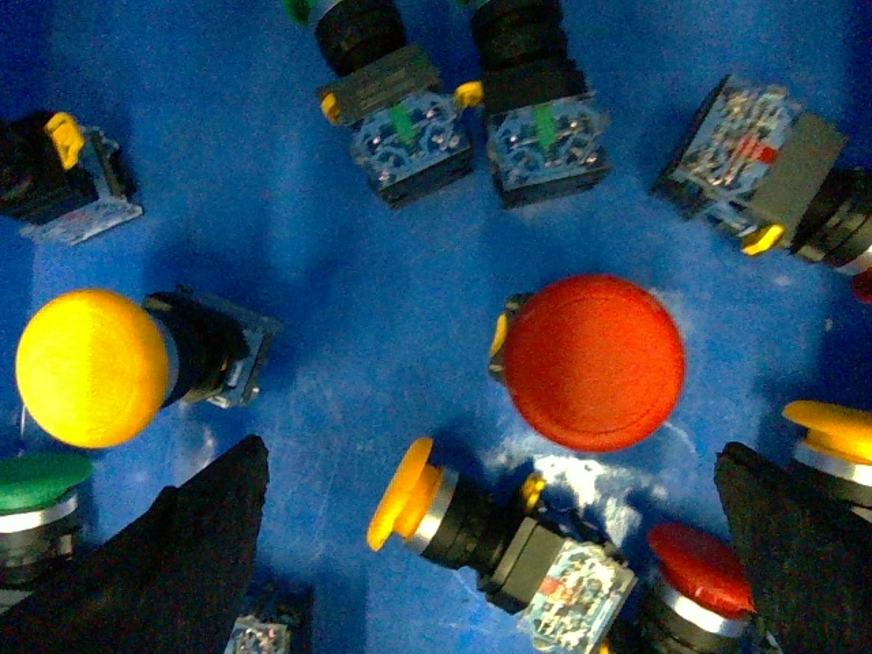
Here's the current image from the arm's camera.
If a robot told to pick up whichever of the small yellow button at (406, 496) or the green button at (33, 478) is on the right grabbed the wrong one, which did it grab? The green button
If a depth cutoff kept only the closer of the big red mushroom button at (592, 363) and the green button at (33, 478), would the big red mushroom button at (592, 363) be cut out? No
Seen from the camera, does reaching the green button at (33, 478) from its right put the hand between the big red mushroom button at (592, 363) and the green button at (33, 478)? Yes
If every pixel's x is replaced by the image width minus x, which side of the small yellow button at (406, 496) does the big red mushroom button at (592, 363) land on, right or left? Left
